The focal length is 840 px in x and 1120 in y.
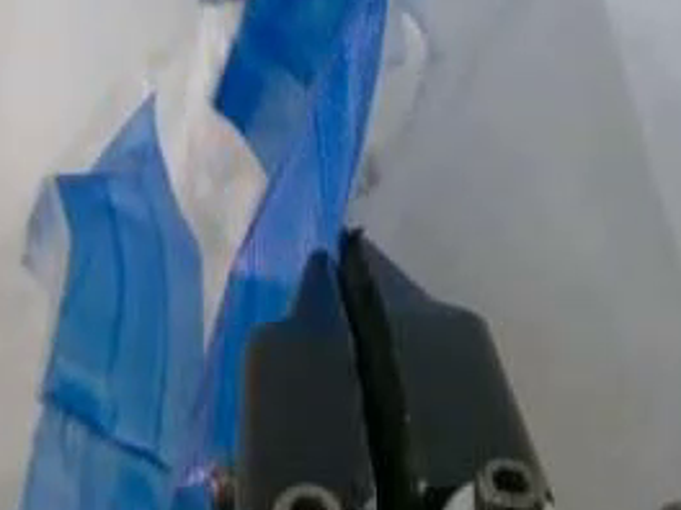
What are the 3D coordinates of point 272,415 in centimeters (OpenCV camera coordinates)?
(-0.9, 1.5, 10.6)

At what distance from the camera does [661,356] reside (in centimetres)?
36.4

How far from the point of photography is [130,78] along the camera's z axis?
461mm

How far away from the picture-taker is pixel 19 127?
514 millimetres

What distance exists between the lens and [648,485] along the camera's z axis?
0.370 m

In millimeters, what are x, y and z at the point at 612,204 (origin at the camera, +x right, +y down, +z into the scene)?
(111, -15, 359)

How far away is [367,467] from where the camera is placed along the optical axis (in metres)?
0.100

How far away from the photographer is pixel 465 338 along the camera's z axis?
120 mm

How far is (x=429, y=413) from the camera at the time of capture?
107 millimetres

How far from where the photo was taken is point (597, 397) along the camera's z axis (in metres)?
0.371

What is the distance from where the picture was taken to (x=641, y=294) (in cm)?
36.2

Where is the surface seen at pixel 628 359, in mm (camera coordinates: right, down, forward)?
(121, 33, 367)
